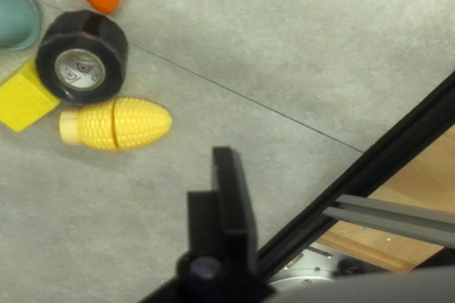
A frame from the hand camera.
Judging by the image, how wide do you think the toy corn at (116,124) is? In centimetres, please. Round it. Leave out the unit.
4

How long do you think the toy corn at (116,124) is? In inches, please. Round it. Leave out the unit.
3

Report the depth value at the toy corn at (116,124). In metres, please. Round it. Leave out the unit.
0.36

